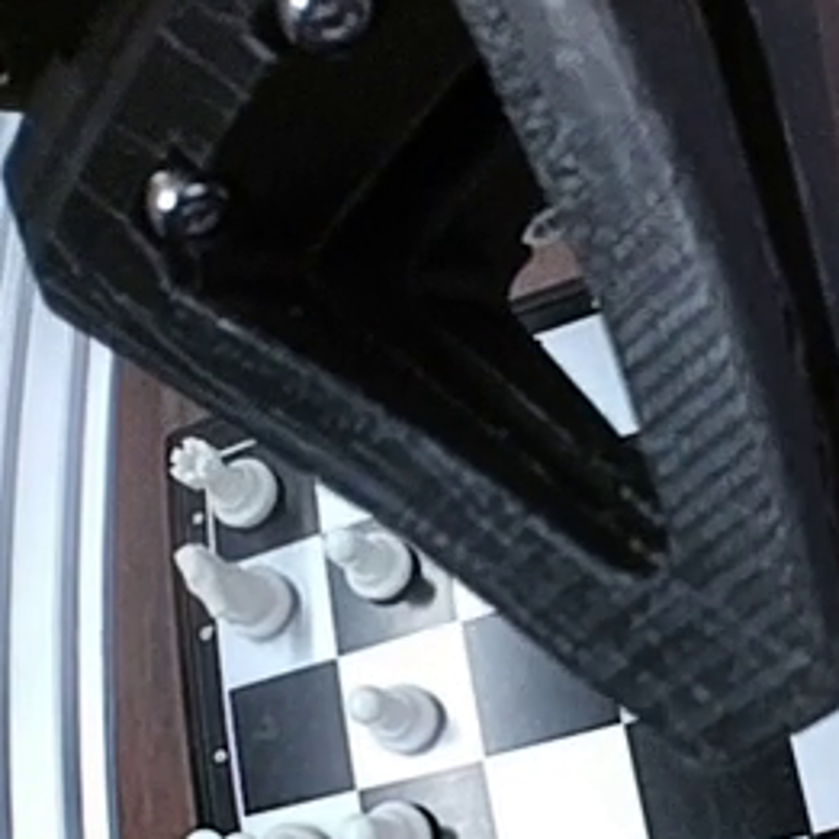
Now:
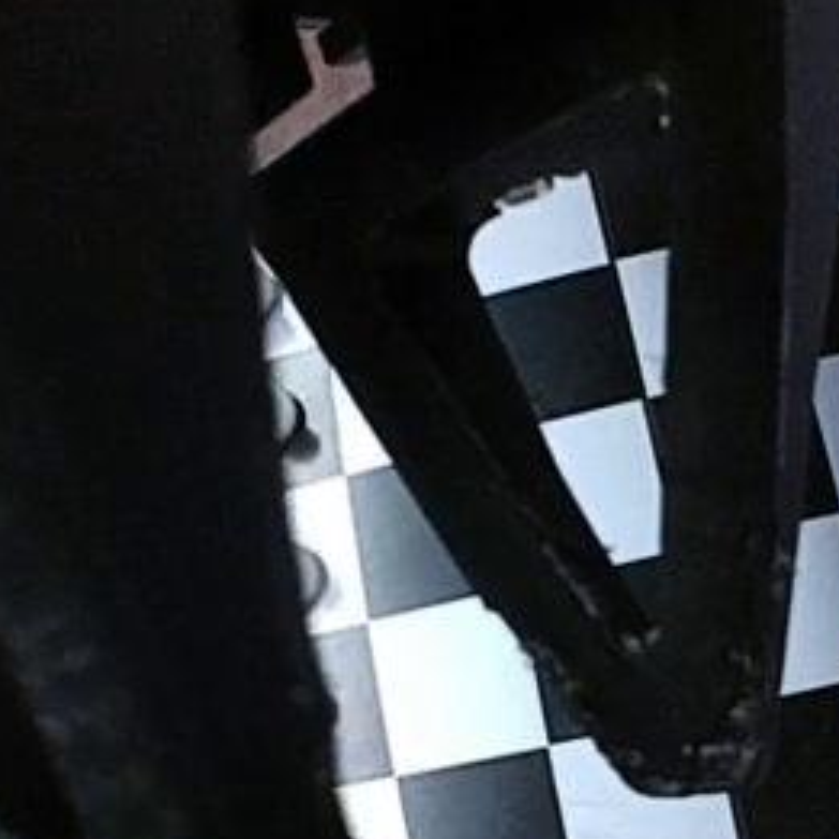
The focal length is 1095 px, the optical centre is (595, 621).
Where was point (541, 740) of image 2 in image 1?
out of view
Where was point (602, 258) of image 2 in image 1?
hidden
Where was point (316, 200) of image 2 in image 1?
moved
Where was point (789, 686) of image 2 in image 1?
out of view
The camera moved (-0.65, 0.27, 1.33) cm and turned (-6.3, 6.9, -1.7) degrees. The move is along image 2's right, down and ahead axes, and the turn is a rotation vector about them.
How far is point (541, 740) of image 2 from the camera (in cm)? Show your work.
Same point in image 1: out of view, so can't triangulate
Depth ≈ 20.9 cm
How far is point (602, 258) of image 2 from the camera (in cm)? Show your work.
Same point in image 1: hidden, so can't triangulate
Depth ≈ 22.0 cm
